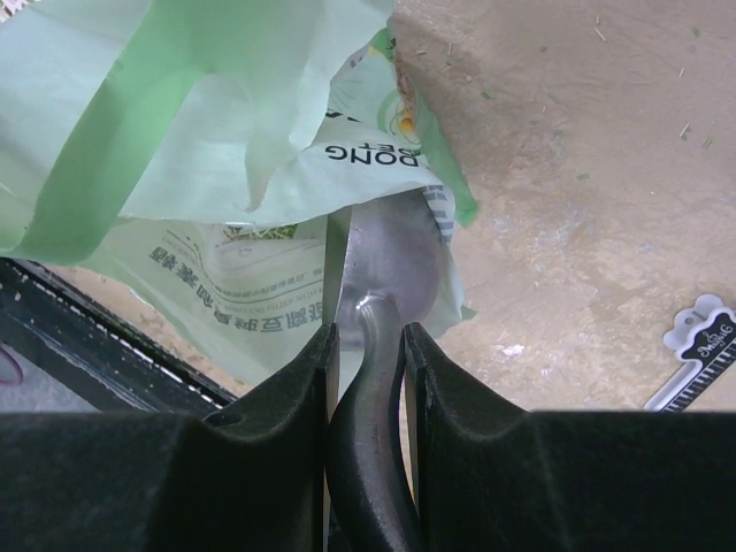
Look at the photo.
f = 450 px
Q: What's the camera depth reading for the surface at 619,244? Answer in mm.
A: 310 millimetres
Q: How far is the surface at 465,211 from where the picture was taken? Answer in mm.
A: 331 millimetres
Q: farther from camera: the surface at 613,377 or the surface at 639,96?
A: the surface at 613,377
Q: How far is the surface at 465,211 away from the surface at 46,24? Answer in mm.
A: 254 millimetres
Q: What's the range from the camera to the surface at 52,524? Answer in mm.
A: 30 millimetres
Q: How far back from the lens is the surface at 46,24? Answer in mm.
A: 160 millimetres
